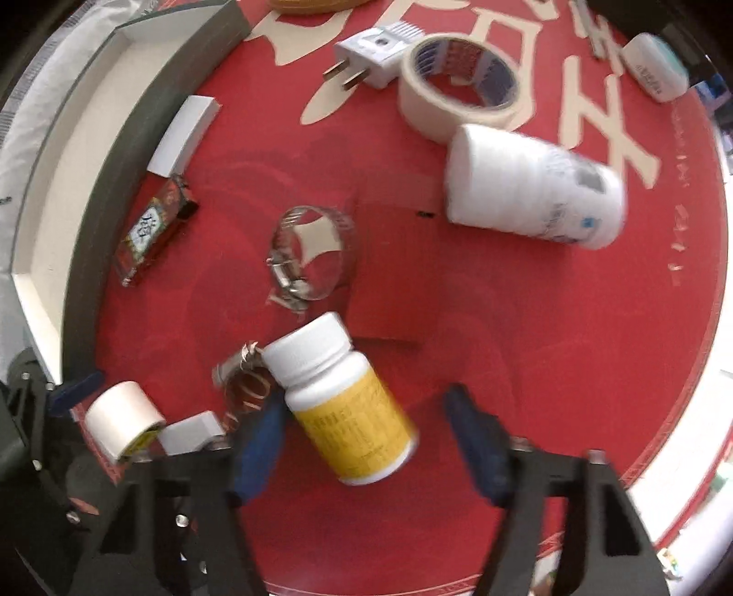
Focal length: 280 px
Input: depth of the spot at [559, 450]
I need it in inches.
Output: 5.0 inches
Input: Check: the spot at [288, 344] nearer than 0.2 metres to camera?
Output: yes
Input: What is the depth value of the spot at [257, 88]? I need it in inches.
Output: 4.3 inches
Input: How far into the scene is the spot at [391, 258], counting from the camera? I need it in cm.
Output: 10.8 centimetres
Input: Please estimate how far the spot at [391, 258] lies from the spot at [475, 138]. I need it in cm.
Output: 5.6 centimetres
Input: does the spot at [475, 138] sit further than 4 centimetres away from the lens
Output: yes
